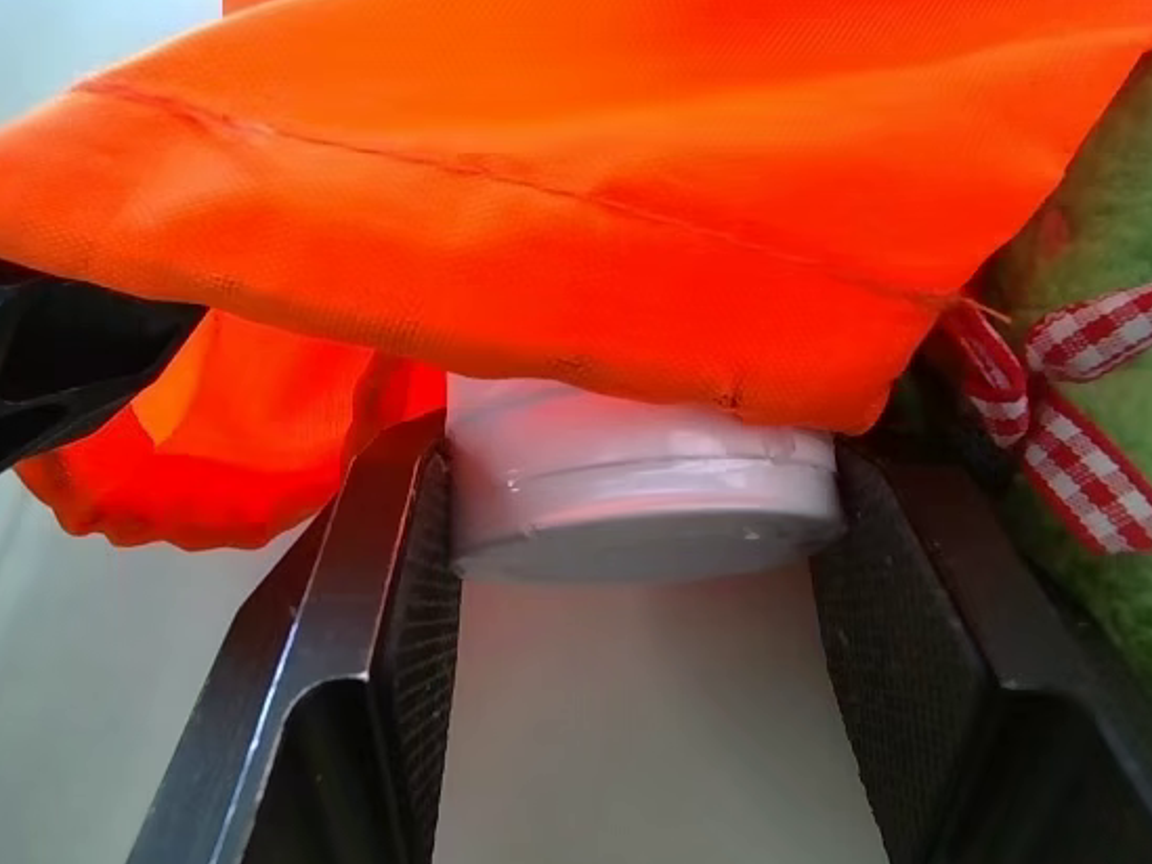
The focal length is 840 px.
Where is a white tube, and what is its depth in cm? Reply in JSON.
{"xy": [624, 481], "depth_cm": 6.6}
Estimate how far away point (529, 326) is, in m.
0.063
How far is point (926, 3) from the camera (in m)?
0.065
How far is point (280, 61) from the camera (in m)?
0.065
